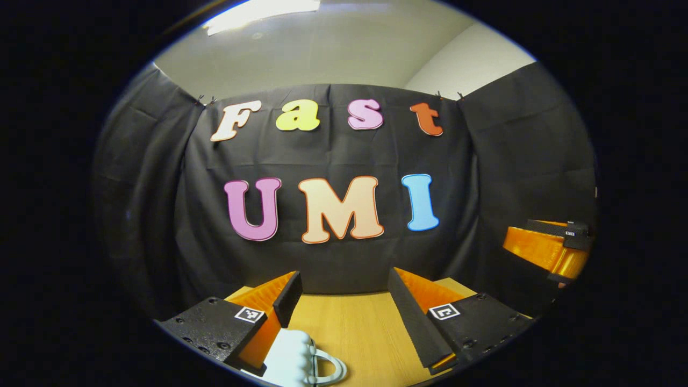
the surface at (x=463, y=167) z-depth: 29 in
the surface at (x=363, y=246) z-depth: 28 in
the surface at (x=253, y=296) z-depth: 3 in
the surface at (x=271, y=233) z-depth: 27 in
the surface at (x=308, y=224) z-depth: 27 in
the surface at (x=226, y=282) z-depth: 25 in
